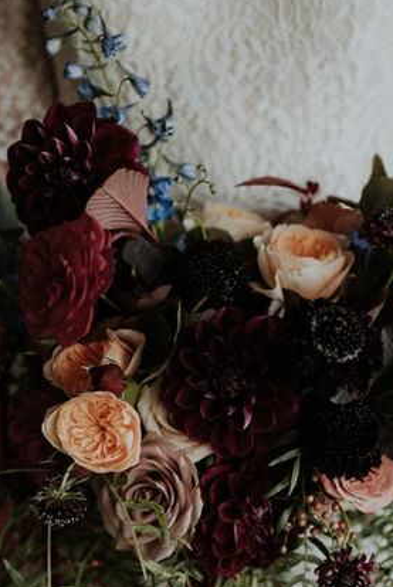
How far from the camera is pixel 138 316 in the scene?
39.5 inches

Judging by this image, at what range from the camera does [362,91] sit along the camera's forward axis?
4.52 ft

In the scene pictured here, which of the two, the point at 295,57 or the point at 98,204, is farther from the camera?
the point at 295,57

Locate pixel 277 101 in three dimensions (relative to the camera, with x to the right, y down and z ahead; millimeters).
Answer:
(101, -238, 1367)

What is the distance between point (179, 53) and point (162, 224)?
36 cm

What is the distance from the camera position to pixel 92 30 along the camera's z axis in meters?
1.13

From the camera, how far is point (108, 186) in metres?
0.98

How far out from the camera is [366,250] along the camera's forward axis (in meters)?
1.01

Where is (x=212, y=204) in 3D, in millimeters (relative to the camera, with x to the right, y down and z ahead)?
(17, -93, 1160)

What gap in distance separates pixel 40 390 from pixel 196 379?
0.59 ft

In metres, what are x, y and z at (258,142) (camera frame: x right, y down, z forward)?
(0.08, -0.19, 1.37)

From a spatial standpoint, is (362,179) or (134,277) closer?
(134,277)

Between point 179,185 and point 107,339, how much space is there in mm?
395

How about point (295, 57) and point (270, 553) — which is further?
point (295, 57)

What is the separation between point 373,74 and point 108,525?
2.28ft

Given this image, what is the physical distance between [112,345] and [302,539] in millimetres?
259

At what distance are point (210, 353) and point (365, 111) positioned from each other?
0.57 meters

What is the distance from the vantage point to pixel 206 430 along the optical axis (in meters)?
0.95

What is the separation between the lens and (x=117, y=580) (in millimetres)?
1140

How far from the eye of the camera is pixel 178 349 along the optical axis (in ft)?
3.19

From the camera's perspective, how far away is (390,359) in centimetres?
96
